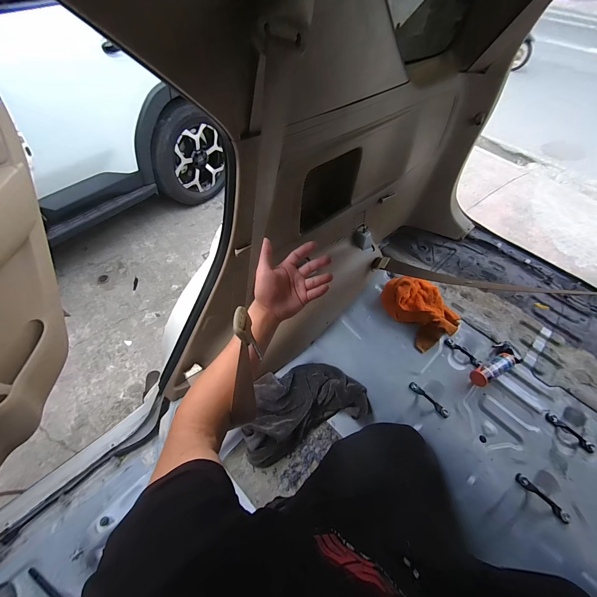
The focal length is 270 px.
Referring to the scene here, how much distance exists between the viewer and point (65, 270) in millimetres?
1828

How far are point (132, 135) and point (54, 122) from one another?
38.4 centimetres

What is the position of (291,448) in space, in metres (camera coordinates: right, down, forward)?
(-0.021, 0.423, 0.772)

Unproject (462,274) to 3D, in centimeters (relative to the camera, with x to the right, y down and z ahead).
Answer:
(64.4, -9.4, 107.3)

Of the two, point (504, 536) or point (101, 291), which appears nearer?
point (504, 536)

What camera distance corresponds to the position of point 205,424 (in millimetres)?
368

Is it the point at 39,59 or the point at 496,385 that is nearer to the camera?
the point at 496,385

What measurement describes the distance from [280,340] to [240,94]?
1.954 feet

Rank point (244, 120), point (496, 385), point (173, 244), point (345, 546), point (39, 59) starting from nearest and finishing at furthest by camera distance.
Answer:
1. point (345, 546)
2. point (244, 120)
3. point (496, 385)
4. point (39, 59)
5. point (173, 244)

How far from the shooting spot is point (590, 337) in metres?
0.915

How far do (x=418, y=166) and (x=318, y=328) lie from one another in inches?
26.79

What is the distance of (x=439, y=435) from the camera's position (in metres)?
0.755

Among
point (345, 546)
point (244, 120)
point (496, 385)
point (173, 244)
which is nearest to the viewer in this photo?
point (345, 546)

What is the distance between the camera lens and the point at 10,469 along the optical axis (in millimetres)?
1202

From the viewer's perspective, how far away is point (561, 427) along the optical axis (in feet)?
2.477

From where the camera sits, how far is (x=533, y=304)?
3.279 ft

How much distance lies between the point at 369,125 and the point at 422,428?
0.808 m

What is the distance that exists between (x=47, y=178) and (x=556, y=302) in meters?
2.351

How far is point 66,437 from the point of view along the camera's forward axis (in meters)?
1.313

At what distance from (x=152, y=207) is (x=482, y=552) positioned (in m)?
2.633

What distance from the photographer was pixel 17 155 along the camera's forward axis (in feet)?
2.433

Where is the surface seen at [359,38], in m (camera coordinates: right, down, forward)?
(0.103, -0.437, 0.461)

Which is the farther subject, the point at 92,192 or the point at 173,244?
the point at 173,244
